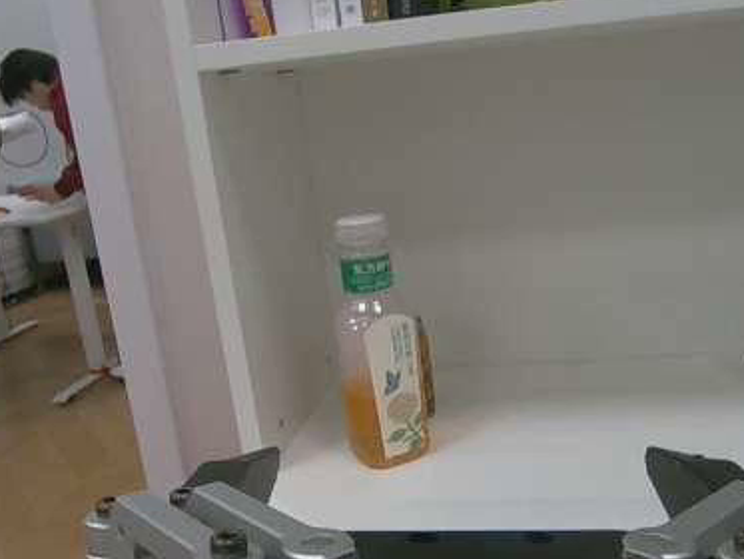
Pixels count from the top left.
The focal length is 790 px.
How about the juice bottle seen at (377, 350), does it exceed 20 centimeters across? Nope.
